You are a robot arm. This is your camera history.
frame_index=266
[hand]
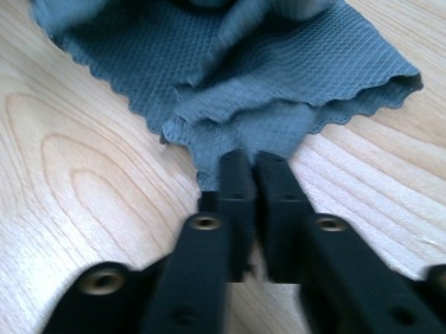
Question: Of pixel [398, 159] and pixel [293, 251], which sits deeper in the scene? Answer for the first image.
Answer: pixel [398, 159]

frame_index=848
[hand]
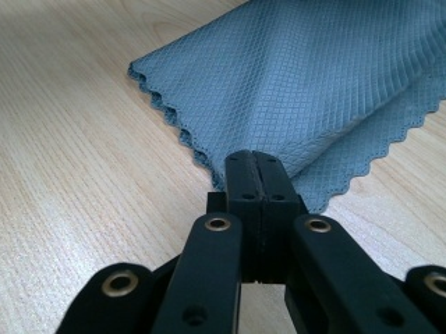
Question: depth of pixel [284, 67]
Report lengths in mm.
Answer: approximately 158 mm

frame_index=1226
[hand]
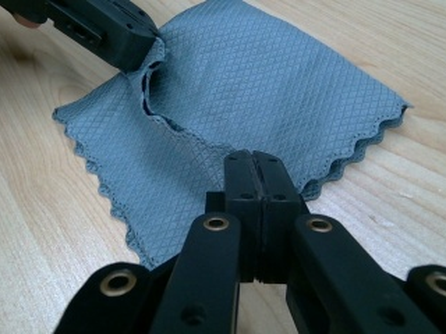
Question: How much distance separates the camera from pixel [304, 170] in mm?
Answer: approximately 107 mm

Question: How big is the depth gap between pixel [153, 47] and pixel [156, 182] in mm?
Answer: approximately 20 mm

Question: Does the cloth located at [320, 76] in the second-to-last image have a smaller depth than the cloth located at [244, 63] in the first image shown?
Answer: nope

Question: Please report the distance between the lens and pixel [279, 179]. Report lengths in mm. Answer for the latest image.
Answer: approximately 83 mm

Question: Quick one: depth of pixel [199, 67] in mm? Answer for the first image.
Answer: approximately 117 mm

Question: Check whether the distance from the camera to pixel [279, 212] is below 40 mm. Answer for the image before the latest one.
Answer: nope

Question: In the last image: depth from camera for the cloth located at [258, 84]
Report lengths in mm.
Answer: approximately 129 mm

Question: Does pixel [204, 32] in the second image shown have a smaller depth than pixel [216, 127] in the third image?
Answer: nope

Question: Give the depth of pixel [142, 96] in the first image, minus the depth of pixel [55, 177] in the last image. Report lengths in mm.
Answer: -22 mm

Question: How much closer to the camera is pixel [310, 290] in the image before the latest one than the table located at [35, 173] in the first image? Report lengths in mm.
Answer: 51 mm

